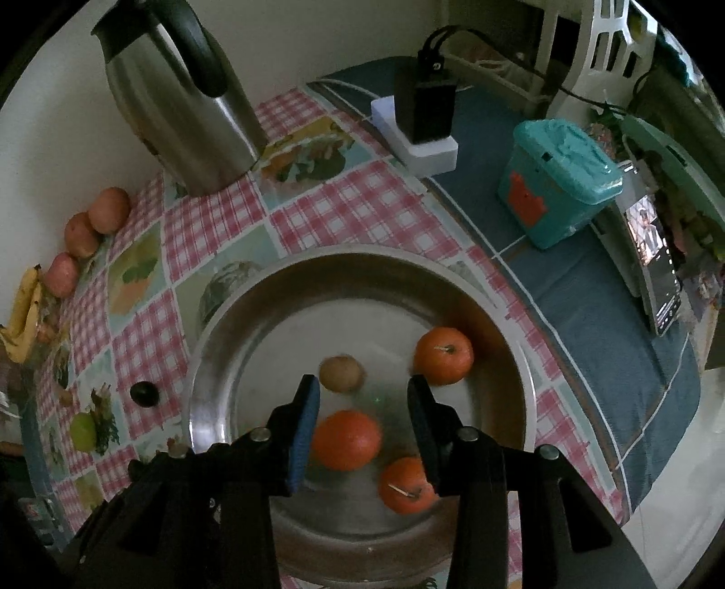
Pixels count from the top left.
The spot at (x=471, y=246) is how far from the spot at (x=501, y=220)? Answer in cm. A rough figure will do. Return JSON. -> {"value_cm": 4}
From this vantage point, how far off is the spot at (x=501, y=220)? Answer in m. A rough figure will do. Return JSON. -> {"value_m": 0.21}
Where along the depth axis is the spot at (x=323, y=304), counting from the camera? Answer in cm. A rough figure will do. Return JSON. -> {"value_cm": 20}
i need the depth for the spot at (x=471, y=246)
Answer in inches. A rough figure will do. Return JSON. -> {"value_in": 8}
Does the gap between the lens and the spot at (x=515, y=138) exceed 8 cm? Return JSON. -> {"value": true}
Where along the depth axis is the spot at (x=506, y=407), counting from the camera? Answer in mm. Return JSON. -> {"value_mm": 149}
